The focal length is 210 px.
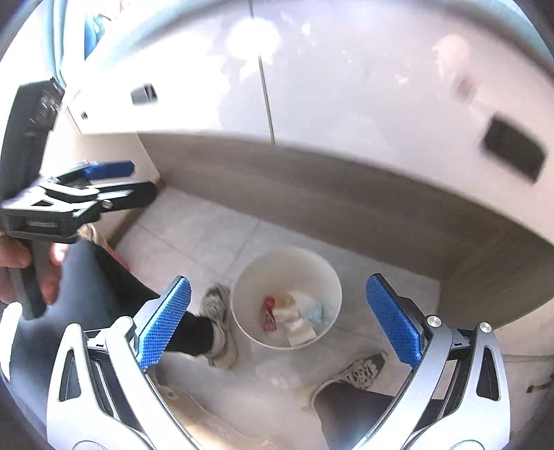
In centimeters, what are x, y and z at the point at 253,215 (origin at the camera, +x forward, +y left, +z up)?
(89.7, 10.4, 1.4)

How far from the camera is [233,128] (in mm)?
222

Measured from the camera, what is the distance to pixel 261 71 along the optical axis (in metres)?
0.152

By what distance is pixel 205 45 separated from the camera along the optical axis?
0.475 feet

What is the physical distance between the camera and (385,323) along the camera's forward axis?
3.26 inches

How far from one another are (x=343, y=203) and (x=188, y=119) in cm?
45.8

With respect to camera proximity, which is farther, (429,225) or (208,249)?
(208,249)

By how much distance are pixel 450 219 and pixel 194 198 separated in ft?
3.521

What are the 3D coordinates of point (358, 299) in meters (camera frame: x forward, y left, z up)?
(0.635, -0.265, -0.265)

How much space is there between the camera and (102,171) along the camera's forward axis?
0.517ft

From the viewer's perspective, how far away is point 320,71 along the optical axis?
0.132 m

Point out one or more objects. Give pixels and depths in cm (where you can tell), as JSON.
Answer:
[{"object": "white round bin", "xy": [242, 322]}, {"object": "red wrapper", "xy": [268, 313], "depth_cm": 60.1}]

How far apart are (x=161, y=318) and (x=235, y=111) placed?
0.201 m

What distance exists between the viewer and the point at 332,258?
2.439 feet

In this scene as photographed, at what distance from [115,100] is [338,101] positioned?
1.326 ft

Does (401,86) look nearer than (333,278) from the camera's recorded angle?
Yes

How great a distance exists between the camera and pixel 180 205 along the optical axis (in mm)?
1025

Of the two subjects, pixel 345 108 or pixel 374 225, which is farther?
pixel 374 225
